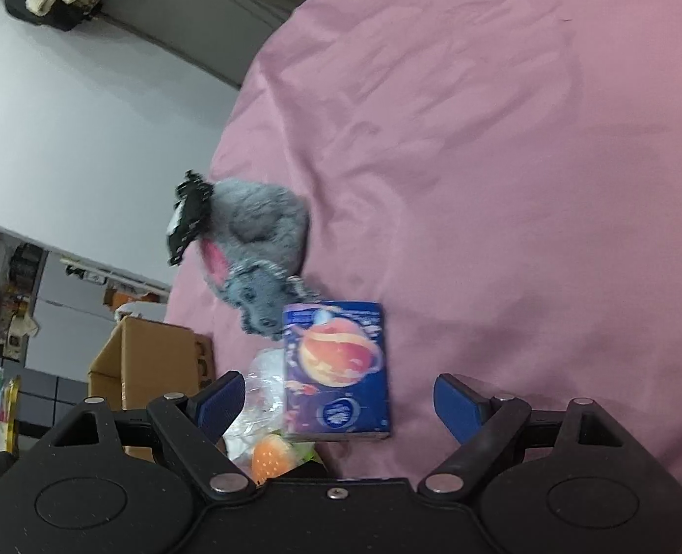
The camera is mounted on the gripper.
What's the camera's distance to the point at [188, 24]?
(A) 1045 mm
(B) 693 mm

A

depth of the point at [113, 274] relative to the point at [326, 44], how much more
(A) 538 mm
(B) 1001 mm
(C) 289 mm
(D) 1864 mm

B

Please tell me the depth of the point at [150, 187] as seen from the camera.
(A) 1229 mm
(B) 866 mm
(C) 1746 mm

A

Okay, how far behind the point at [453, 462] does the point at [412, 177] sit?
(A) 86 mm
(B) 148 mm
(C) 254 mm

B

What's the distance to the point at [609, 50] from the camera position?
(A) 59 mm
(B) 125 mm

B

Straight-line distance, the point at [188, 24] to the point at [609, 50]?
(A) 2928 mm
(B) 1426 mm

B

